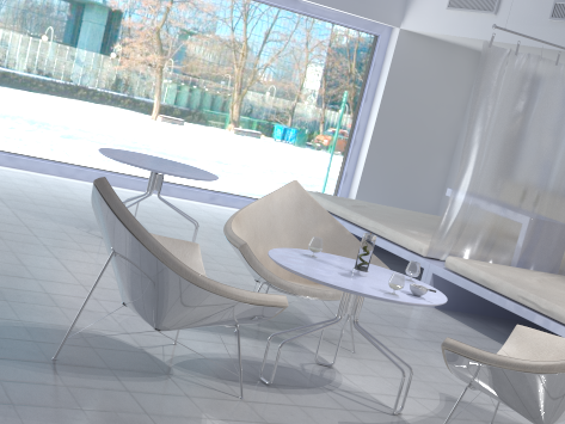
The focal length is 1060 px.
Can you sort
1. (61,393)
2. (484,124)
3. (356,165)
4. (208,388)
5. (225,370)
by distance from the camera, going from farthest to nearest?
(356,165)
(484,124)
(225,370)
(208,388)
(61,393)

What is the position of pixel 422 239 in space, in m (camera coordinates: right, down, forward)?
(1.02, 0.20, 7.75)

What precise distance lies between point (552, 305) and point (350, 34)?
6.22 meters

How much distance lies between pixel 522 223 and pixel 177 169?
253 cm

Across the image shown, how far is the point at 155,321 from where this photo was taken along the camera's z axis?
4.19 metres

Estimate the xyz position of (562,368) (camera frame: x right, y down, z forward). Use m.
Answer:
(1.05, 0.59, 3.97)

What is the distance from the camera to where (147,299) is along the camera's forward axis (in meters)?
4.16

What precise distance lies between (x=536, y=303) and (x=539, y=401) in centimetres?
234

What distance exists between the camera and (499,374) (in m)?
4.07

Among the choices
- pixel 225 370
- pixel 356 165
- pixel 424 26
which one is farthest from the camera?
pixel 356 165

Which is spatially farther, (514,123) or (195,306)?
(514,123)

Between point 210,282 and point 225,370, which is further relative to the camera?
point 225,370

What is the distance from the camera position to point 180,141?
37.0ft

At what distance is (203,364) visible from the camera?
4.65 metres

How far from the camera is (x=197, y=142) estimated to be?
11.4 m

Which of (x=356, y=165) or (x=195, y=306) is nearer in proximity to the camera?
(x=195, y=306)

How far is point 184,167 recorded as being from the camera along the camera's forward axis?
23.8 feet

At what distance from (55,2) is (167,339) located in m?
6.32

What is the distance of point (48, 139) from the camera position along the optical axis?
10664 mm

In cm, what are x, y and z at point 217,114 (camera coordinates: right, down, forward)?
(-69, -105, 1141)

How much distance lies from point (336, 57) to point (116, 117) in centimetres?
261

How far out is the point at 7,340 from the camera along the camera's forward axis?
4295 millimetres

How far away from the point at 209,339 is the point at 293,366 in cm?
43
